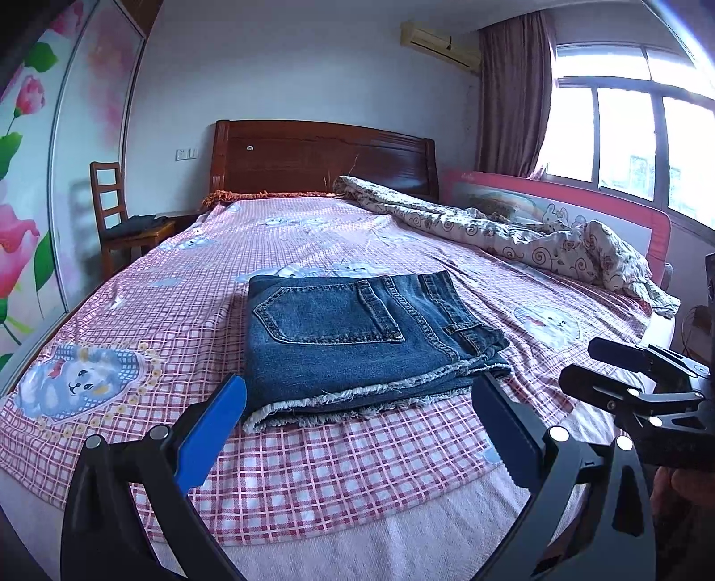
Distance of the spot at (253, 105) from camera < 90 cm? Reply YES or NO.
NO
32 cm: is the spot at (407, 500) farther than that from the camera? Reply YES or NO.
NO
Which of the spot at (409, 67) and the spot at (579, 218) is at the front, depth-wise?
The spot at (579, 218)
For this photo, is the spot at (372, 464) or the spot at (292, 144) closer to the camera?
The spot at (372, 464)
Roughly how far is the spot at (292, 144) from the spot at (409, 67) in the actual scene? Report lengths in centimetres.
130.4 cm
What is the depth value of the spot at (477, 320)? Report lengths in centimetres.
30.3 cm
